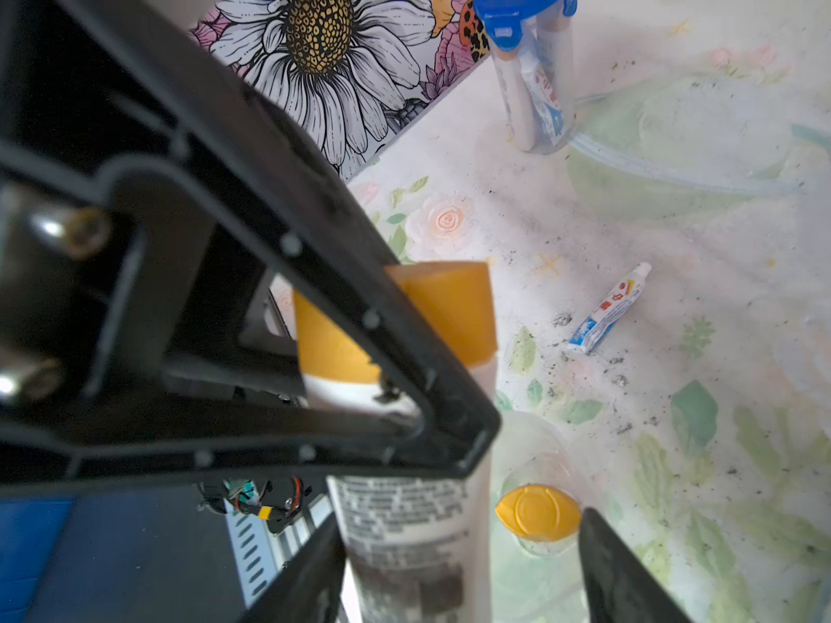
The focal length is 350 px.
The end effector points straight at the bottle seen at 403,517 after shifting 12mm to the left and 25mm up.
